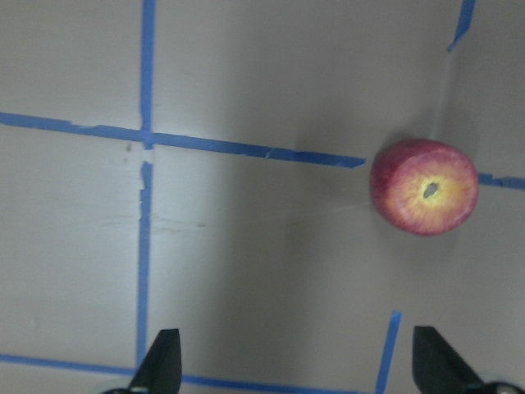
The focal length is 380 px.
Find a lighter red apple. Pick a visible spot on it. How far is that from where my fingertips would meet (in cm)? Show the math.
Where the fingertips would meet: at (294, 335), depth ≈ 16.0 cm
Lighter red apple: at (423, 180), depth ≈ 26.6 cm
Forward = object depth - fingertip depth = 26.6 - 16.0 = 10.6 cm
Right of the fingertips ≈ 9.9 cm
Down from the fingertips ≈ -7.0 cm
Total distance = sqrt(forward^2 + right^2 + down^2) = sqrt(10.6^2 + 9.9^2 + (-7.0)^2) = 16.1 cm
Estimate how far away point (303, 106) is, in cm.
31.5
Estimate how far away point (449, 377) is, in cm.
11.4
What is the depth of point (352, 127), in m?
0.319
